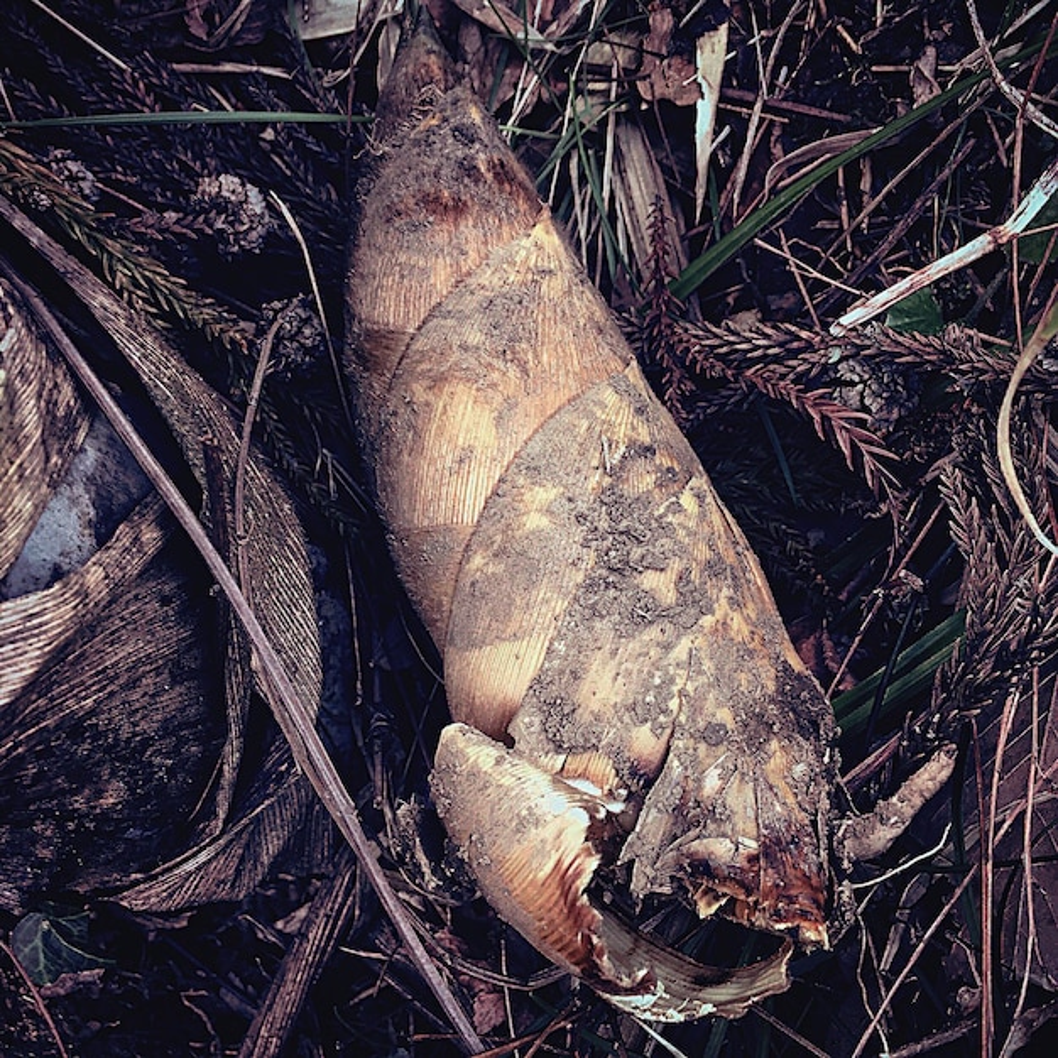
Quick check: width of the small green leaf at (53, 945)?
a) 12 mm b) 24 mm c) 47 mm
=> b) 24 mm
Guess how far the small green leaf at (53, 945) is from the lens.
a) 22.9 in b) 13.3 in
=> b) 13.3 in
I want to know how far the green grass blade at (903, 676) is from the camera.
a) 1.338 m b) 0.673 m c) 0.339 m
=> c) 0.339 m
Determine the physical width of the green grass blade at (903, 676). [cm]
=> 0.9 cm.
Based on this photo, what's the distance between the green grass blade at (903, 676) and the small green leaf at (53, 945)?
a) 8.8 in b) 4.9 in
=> a) 8.8 in
